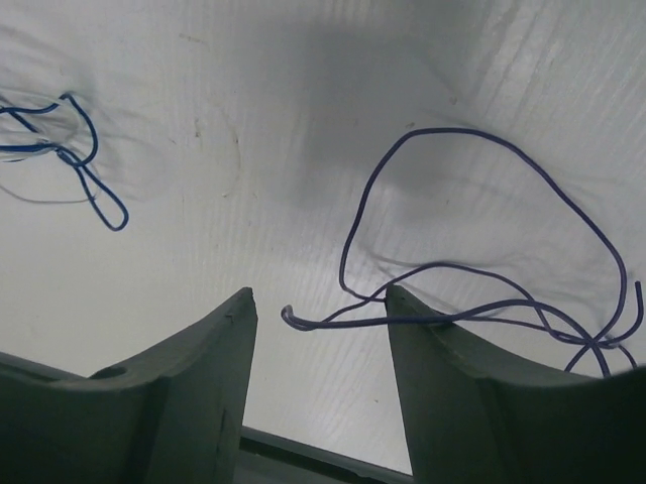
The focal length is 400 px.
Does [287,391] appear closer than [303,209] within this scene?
No

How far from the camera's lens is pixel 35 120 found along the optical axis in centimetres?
17.4

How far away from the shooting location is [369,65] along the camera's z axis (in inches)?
5.35

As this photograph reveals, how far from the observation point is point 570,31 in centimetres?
12.0

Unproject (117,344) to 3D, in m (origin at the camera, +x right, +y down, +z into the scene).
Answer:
(-0.143, 0.067, 0.271)

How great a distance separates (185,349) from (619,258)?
171 millimetres

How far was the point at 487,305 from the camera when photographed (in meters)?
0.189

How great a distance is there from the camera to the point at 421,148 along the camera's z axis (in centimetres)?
15.0

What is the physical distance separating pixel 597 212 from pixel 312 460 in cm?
27.8

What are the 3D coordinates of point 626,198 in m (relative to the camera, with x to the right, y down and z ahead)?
(0.114, -0.019, 0.146)

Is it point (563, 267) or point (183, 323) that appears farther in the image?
point (183, 323)

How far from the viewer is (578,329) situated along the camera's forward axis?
0.613 feet

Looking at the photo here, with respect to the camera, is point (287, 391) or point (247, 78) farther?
point (287, 391)

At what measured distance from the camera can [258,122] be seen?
0.156 meters

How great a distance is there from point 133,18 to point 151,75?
0.76 inches

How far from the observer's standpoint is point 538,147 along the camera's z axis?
0.142 meters

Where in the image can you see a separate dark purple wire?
[444,130]

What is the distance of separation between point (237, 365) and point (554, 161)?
131mm
